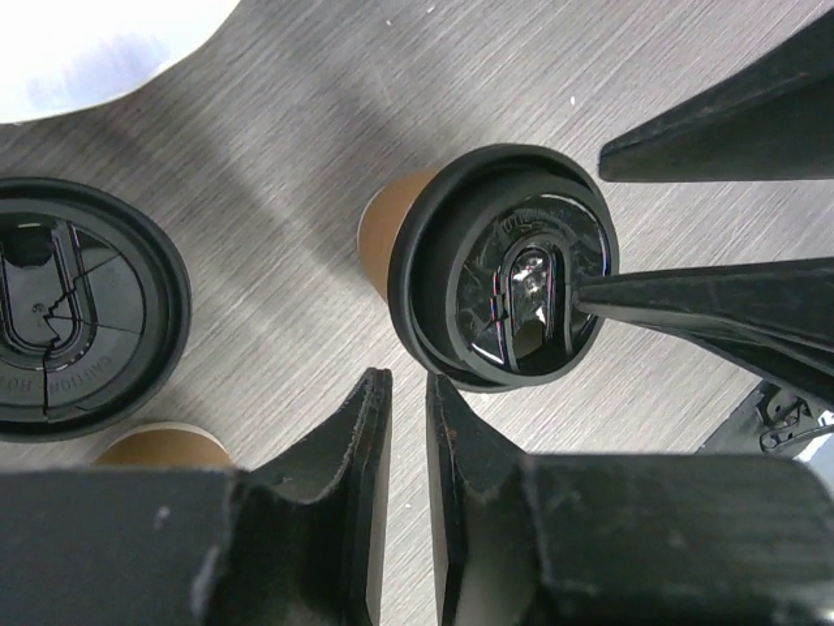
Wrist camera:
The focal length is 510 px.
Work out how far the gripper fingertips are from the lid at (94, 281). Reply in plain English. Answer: The Euclidean distance from the gripper fingertips to the lid at (94, 281) is 0.109 m.
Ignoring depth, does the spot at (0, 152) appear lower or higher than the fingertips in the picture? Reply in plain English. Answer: The spot at (0, 152) is higher in the picture.
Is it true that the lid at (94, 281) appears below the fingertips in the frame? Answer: No.
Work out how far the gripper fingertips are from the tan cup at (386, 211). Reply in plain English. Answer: The Euclidean distance from the gripper fingertips to the tan cup at (386, 211) is 0.092 m.
